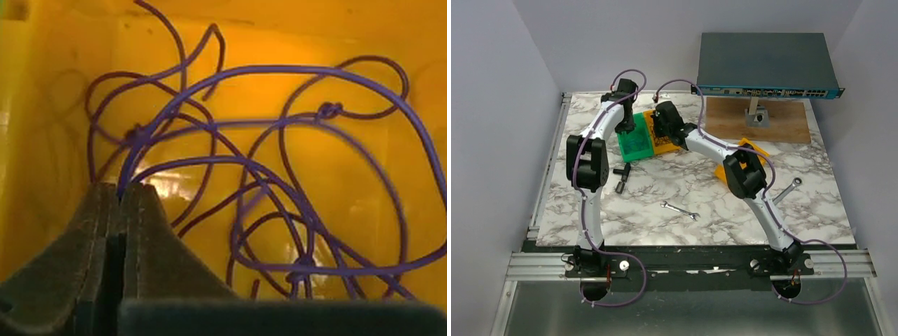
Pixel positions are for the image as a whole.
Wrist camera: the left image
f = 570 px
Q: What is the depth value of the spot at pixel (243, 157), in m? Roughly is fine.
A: 0.20
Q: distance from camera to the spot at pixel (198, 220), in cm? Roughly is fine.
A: 20
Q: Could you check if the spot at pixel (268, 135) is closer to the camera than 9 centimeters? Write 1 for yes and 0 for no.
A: 0
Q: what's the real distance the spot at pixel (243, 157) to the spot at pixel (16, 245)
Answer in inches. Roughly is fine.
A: 3
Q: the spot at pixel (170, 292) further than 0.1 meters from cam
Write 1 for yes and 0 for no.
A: 0
